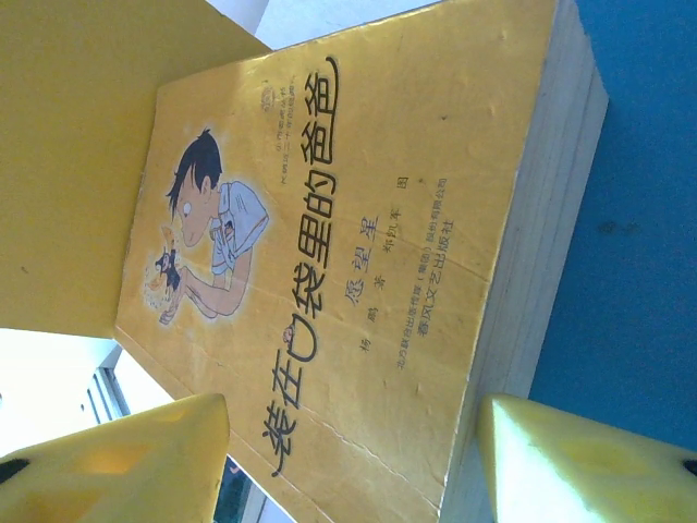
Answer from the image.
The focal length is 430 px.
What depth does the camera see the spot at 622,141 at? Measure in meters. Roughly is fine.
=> 0.12 meters
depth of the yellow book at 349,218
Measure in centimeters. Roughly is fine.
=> 12 centimeters
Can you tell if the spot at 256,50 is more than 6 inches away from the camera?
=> yep
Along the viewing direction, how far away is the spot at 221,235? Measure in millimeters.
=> 171 millimeters
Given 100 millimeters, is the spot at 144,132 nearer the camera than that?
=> nope
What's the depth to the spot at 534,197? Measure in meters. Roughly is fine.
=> 0.10 meters
